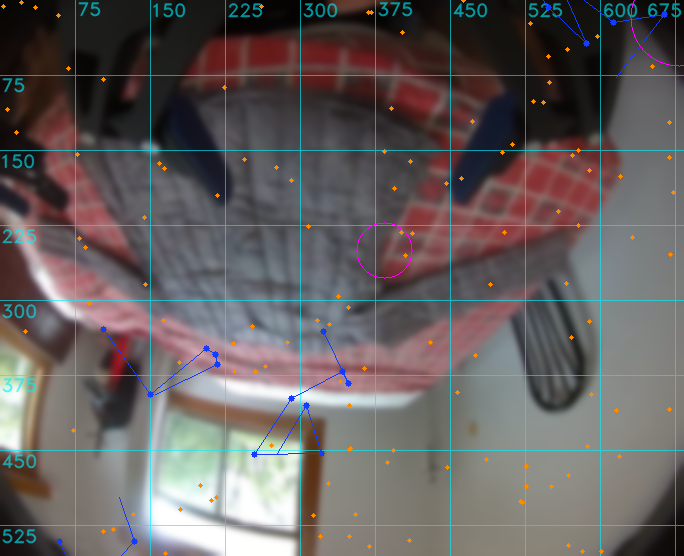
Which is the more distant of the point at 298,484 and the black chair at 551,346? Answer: point at 298,484
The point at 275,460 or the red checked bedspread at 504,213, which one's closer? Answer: red checked bedspread at 504,213
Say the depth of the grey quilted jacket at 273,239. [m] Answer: 0.332
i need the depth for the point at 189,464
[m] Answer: 1.499
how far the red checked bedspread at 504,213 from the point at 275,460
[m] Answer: 2.200
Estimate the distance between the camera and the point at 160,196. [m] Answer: 0.267
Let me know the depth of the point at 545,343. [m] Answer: 0.818
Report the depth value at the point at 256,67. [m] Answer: 0.173
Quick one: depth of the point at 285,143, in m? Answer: 0.221
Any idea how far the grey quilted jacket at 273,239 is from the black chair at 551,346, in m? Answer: 1.094
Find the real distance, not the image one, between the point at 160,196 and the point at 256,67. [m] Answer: 0.200
